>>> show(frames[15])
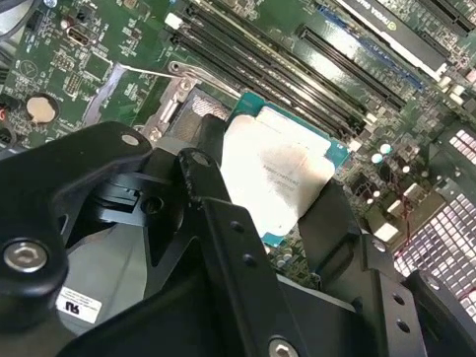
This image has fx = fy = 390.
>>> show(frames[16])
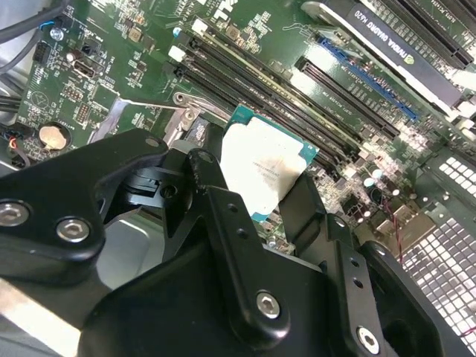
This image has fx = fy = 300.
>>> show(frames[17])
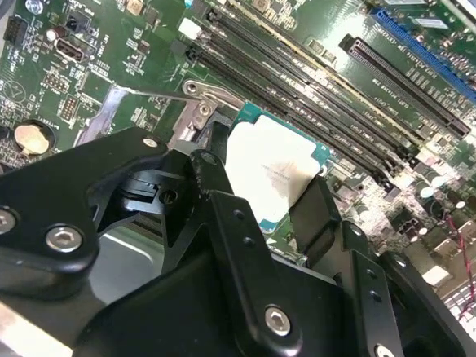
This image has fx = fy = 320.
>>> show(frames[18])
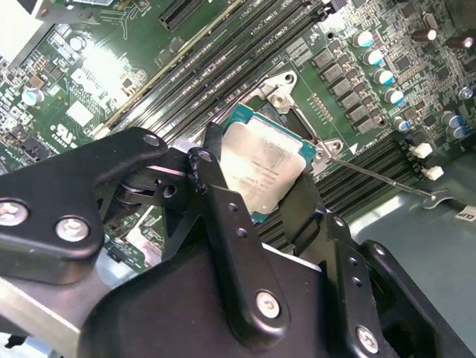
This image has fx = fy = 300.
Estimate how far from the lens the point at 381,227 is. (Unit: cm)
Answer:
21.6cm
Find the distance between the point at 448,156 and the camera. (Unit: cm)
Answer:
20.6cm
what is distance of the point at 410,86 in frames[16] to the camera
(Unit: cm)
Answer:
14.0cm
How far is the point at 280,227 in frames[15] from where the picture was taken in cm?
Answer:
15.5cm
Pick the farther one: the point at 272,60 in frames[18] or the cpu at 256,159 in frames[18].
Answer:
the point at 272,60 in frames[18]
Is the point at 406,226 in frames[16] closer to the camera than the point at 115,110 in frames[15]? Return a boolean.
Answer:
true
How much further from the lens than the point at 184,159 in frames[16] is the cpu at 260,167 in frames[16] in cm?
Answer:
2.7cm
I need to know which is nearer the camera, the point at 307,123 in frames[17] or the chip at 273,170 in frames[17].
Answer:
the chip at 273,170 in frames[17]
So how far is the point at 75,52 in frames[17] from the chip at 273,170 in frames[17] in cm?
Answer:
11.8cm
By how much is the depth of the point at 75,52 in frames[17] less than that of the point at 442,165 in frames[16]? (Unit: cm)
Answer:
5.7cm
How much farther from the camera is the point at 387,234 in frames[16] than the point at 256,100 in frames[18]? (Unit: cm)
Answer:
6.9cm
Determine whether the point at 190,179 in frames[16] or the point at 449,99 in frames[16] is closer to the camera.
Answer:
the point at 190,179 in frames[16]
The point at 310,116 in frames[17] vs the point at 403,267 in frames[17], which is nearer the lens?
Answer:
the point at 403,267 in frames[17]
